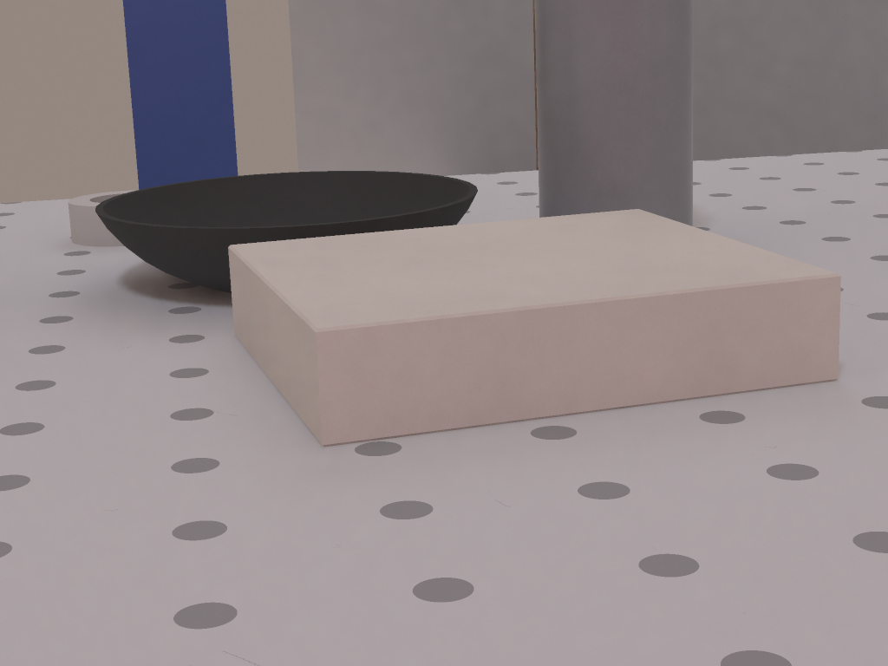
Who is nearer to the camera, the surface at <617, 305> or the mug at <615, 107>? the surface at <617, 305>
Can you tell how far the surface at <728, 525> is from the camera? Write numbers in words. thirty-two centimetres
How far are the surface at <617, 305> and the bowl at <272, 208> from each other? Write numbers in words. twenty-nine centimetres
